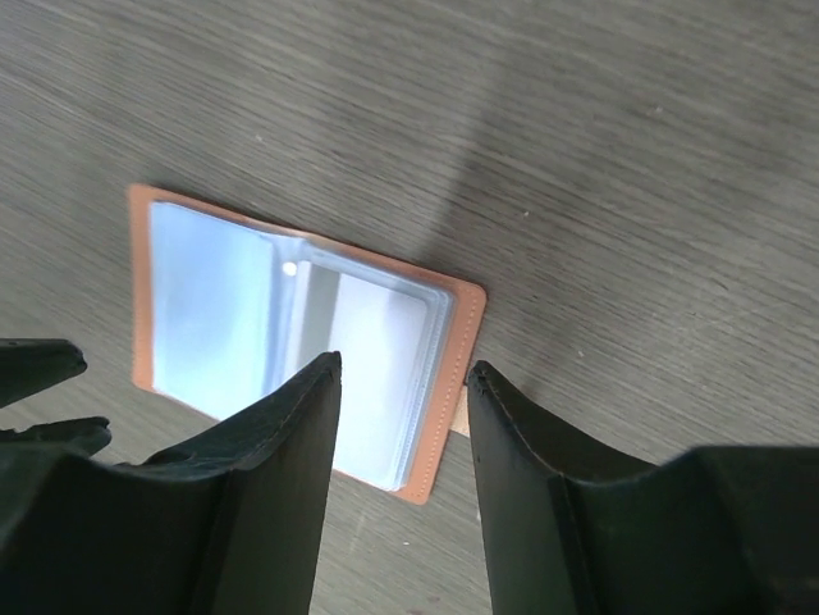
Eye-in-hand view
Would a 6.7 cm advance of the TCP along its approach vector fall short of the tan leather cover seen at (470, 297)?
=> no
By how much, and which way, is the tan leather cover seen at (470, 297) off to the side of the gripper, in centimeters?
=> For the tan leather cover seen at (470, 297): 2.4 cm to the right.
